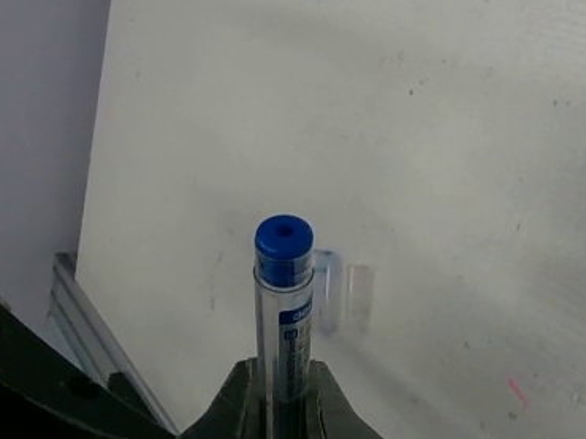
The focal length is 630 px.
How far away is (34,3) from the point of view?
0.57m

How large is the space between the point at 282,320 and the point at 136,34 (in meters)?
0.47

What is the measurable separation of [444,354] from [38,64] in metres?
0.49

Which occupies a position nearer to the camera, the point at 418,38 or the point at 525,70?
the point at 525,70

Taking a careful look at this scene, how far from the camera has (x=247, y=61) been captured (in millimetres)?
389

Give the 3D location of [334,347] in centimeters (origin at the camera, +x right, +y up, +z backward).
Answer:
(2.2, -6.7, -32.2)

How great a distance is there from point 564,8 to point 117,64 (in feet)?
1.36

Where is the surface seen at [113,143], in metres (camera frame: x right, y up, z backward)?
(-0.162, 0.068, -0.565)

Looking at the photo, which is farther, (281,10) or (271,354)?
(281,10)

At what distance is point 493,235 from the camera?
24.7 centimetres

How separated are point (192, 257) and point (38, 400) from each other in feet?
0.90

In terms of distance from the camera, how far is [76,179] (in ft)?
2.15

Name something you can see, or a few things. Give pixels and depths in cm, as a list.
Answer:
- barrel (282, 308): 9.8 cm

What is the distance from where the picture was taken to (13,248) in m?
0.65

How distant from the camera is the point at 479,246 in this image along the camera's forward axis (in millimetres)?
253

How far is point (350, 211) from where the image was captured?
31.3 cm

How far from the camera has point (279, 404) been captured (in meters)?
0.11

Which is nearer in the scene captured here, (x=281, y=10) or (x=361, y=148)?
(x=361, y=148)
